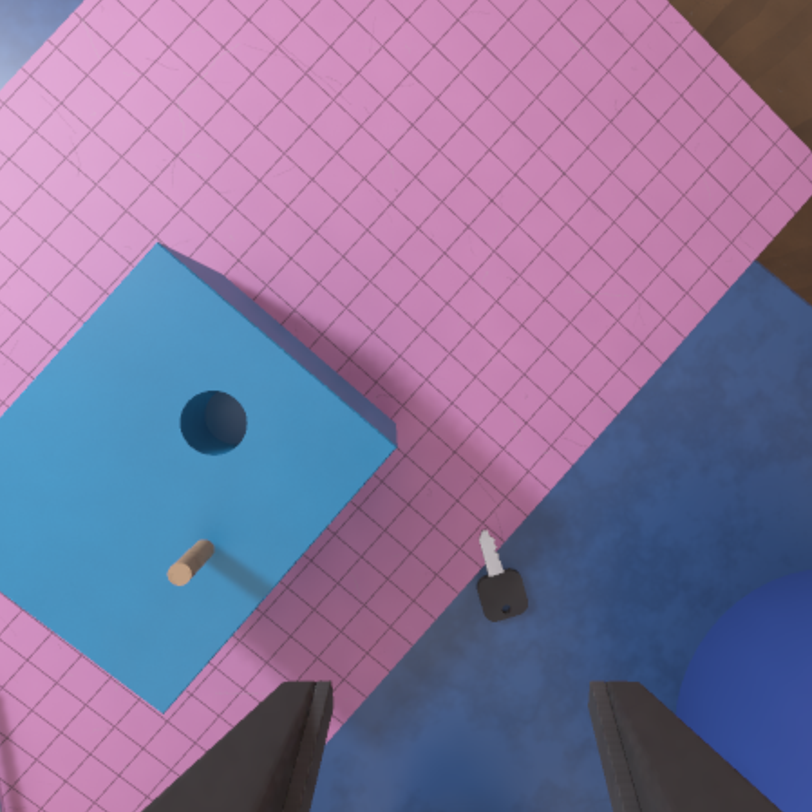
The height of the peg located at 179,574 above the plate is 2.2 cm.
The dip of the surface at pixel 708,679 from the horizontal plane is 73°.
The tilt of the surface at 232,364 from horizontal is 0°.
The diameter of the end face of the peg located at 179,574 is 0.6 cm.
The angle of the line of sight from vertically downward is 5°.
